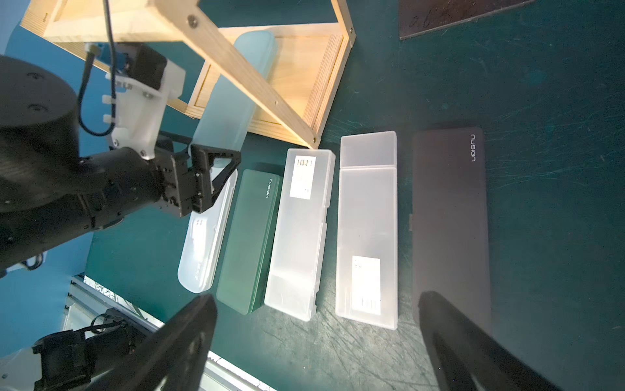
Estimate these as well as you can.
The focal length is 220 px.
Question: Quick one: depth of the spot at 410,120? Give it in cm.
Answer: 28.6 cm.

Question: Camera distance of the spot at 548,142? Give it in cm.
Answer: 22.4 cm.

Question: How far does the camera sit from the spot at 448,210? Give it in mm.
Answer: 236 mm.

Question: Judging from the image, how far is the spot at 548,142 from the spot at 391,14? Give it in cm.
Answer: 24.9 cm.

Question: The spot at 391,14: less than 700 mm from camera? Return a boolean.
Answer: True

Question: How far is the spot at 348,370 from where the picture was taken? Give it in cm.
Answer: 27.1 cm.

